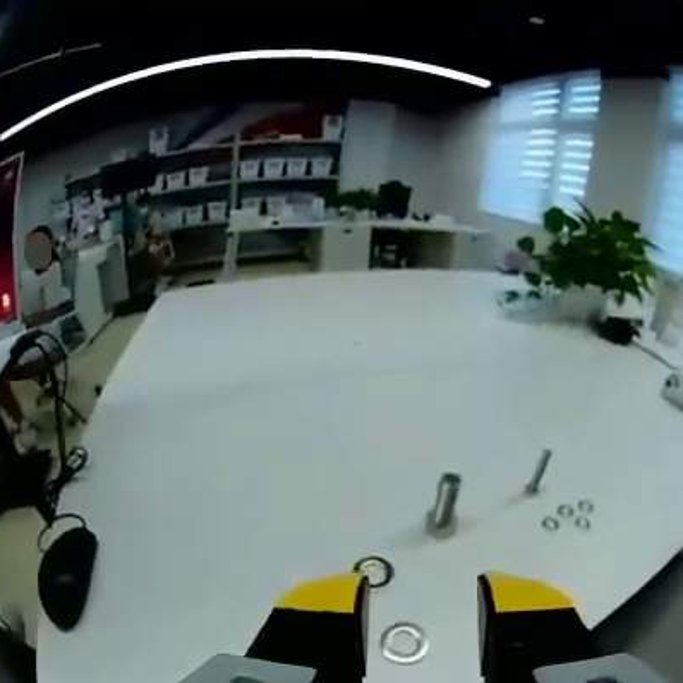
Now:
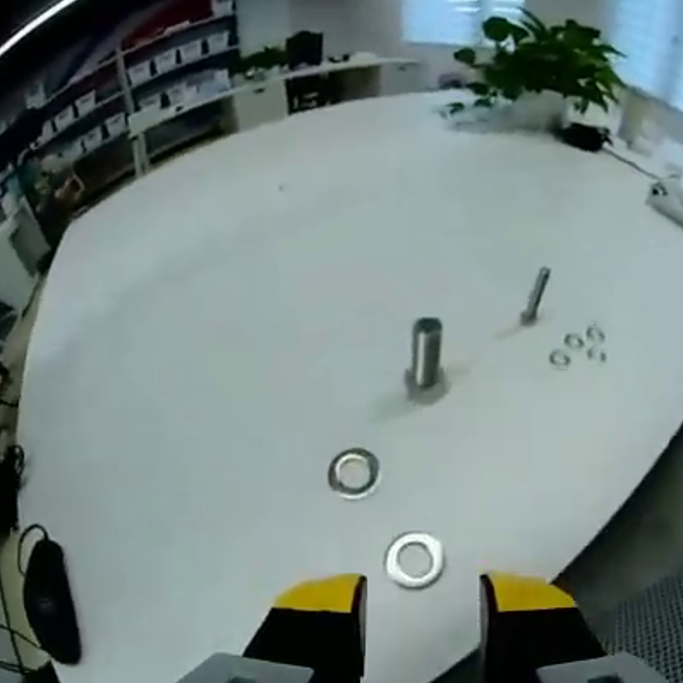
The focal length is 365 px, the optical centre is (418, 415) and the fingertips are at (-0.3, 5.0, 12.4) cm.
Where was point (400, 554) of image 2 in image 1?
[394, 637]
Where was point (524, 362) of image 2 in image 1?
[522, 523]
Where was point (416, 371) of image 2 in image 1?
[436, 512]
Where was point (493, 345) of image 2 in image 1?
[498, 506]
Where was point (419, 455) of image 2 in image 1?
[427, 575]
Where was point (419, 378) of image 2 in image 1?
[437, 518]
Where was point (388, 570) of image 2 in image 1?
[384, 646]
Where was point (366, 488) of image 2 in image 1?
[380, 585]
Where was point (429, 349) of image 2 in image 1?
[449, 497]
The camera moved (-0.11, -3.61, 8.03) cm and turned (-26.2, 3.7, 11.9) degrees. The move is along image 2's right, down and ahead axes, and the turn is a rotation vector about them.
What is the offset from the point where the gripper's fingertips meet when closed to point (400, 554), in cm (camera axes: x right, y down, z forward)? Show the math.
Match in image 1: (394, 637)
Lens distortion: too large to triangulate
Depth by eye ≈ 21.6 cm
Right of the camera ≈ -1.1 cm
Down from the camera ≈ 8.7 cm
From the fingertips = (right, down, depth) - fingertips = (-1.1, 8.7, 21.6) - (-0.3, 5.0, 12.4) = (-0.8, 3.7, 9.2) cm
Between the fingers? no
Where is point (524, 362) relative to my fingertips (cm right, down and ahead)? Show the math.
Match in image 1: (522, 523)
Lens distortion: too large to triangulate
Depth by eye ≈ 29.1 cm
Right of the camera ≈ 8.8 cm
Down from the camera ≈ -4.3 cm
From the fingertips = (right, down, depth) - fingertips = (8.8, -4.3, 29.1) - (-0.3, 5.0, 12.4) = (9.1, -9.3, 16.7) cm
Between the fingers? no
